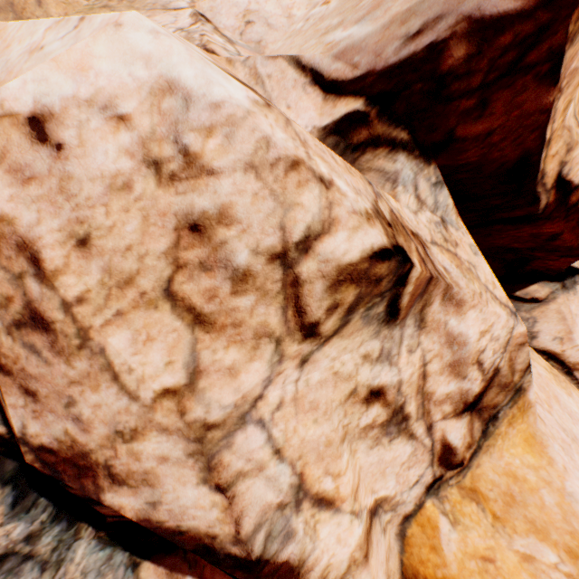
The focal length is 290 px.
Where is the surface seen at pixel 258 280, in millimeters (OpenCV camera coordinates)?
(-380, -116, 3525)

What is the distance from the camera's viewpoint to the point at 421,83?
4.71 meters

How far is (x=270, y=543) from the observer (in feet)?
13.4

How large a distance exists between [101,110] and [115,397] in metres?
3.35

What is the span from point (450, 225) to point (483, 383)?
319cm

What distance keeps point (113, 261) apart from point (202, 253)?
0.99m

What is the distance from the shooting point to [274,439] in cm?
409

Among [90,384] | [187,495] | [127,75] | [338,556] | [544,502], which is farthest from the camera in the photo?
[544,502]

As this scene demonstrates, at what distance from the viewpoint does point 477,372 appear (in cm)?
560

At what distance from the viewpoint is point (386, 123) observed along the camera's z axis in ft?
16.5

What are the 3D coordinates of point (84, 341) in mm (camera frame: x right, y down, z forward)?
(-2454, 623, 3467)

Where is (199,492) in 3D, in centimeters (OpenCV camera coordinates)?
(-121, 273, 390)

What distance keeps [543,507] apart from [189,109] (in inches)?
345

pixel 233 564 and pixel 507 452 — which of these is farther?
pixel 507 452

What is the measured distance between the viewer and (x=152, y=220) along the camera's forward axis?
327 cm

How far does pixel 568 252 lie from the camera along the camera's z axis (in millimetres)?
7887

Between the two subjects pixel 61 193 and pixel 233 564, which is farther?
pixel 233 564

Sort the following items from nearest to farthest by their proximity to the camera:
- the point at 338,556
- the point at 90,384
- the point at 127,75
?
the point at 127,75
the point at 90,384
the point at 338,556

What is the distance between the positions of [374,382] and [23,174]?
5262 millimetres

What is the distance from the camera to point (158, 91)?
3.17m

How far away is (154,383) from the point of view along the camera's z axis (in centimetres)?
358

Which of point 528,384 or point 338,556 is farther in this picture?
point 528,384

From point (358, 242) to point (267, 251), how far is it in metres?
1.14
